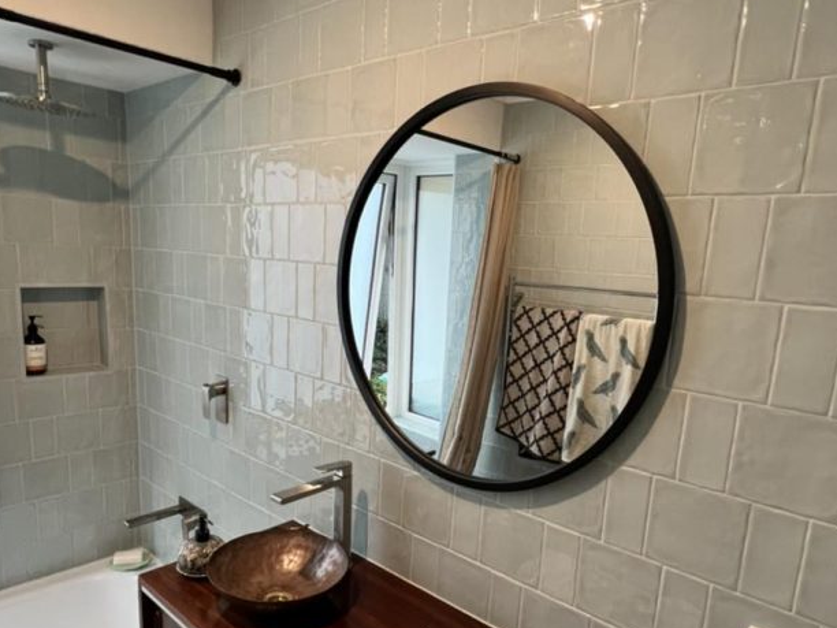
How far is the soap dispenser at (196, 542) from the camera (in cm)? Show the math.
Endpoints: (205, 514), (190, 578)
Actual size ≈ 15.9 cm
Size in pixels = √((205 − 190)² + (578 − 514)²) = 66 px
Focal length ≈ 590 px
Distance = focal length × actual size ÷ size in pixels = 590 × 15.9 ÷ 66 = 142.1 cm
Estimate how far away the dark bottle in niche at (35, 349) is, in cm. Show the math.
Endpoints: (33, 314), (37, 376)
Actual size ≈ 23.1 cm
Size in pixels = √((37 − 33)² + (376 − 314)²) = 62 px
Distance = focal length × actual size ÷ size in pixels = 590 × 23.1 ÷ 62 = 219.8 cm
